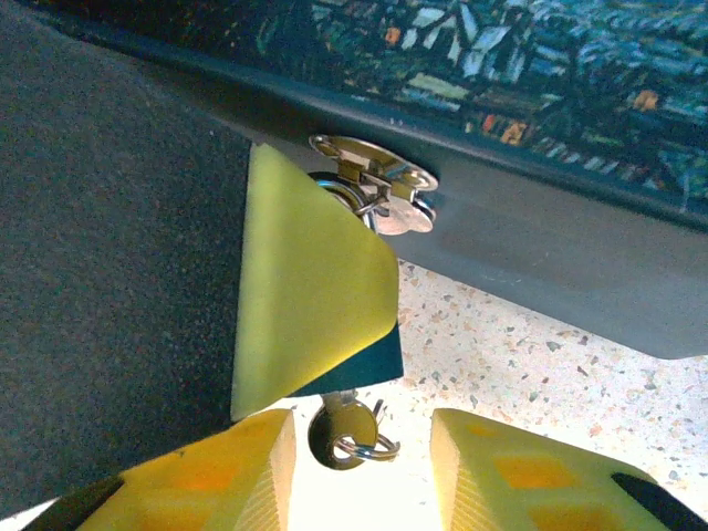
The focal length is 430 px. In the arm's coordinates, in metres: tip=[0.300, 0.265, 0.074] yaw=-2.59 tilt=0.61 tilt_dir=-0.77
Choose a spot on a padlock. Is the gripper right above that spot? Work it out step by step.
Padlock: pixel (364, 370)
Spot straight below the gripper: (362, 430)
Error right in the picture ≈ 0.003 m
Error up in the picture ≈ 0.015 m
Picture right, in the arm's axes = (cos(yaw), sin(yaw)) = (cos(-2.59), sin(-2.59)) = (-0.852, -0.524)
Picture up, in the arm's axes = (-sin(yaw), cos(yaw)) = (0.524, -0.852)
Move = error right * picture right + error up * picture up = 0.003 * (-0.852, -0.524) + 0.015 * (0.524, -0.852) = (0.005, -0.014) m
Target = tip + move = (0.300, 0.265) + (0.005, -0.014) = (0.305, 0.251) m
Distance to move = sqrt(0.005^2 + (-0.014)^2) = 0.015 m
Lined up (within 0.02 m)? 0.015 < 0.02, so yes
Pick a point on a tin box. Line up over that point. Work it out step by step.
Tin box: pixel (531, 222)
Spot straight below the gripper: (362, 430)
Error right in the picture ≈ 0.035 m
Error up in the picture ≈ 0.041 m
Picture right, in the arm's axes = (cos(yaw), sin(yaw)) = (cos(-2.59), sin(-2.59)) = (-0.852, -0.524)
Picture up, in the arm's axes = (-sin(yaw), cos(yaw)) = (0.524, -0.852)
Move = error right * picture right + error up * picture up = 0.035 * (-0.852, -0.524) + 0.041 * (0.524, -0.852) = (-0.008, -0.053) m
Target = tip + move = (0.300, 0.265) + (-0.008, -0.053) = (0.292, 0.212) m
Distance to move = sqrt((-0.008)^2 + (-0.053)^2) = 0.054 m
Lined up before moving (within 0.02 m)? 0.054 >= 0.02, so no
